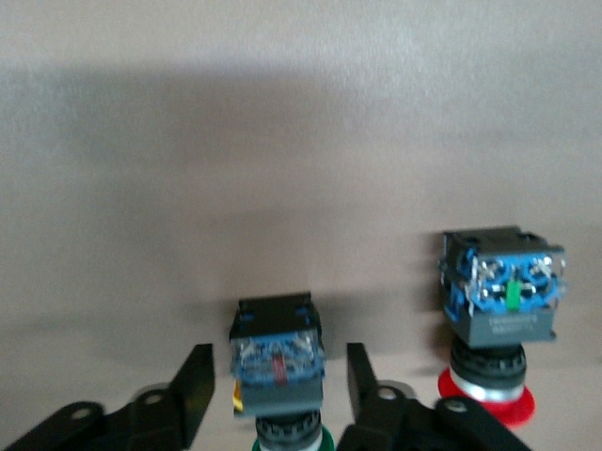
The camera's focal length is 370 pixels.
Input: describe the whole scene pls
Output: A black two-finger gripper reaches in from the bottom edge, with its fingers open on either side of a switch that has a green cap. A second switch with a red cap sits to the right, and both have dark housings with blue and clear parts. The rest is a bare, slightly shiny grey-beige surface with soft shadows.
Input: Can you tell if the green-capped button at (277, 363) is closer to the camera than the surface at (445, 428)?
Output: No
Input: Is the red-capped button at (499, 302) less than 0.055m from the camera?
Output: No
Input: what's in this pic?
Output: Two push-button switches, one with a red cap and one with a green cap, lie on a plain grey surface in front of a black two-fingered gripper.
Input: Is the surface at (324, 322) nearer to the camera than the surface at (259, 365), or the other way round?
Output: The surface at (259, 365)
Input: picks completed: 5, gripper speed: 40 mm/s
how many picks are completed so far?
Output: 5 picks are completed.
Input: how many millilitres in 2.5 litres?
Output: 2500 mL
